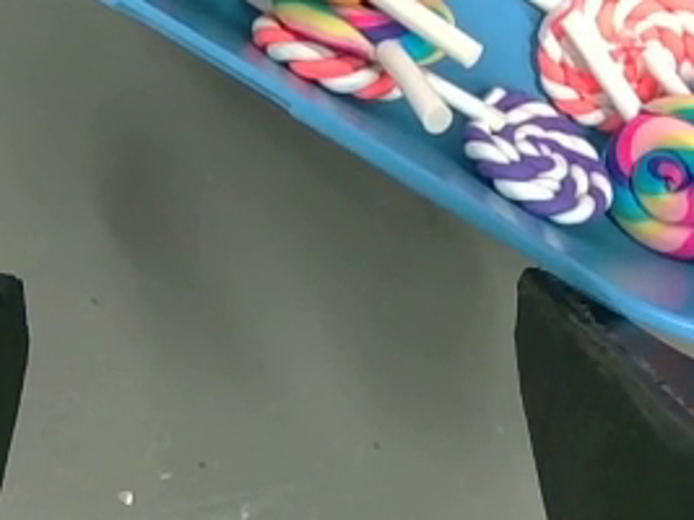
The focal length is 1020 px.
Input: Please tell me the depth of the surface at [253, 66] as seen from the camera.
1) 77mm
2) 146mm
Output: 2
Input: How far is it from the surface at [565, 375] over to the surface at [508, 516]?
1) 59mm
2) 33mm
Output: 1
Input: Does the surface at [508, 516] sit beyond the 72mm mark from the camera?
1) No
2) Yes
Output: 2
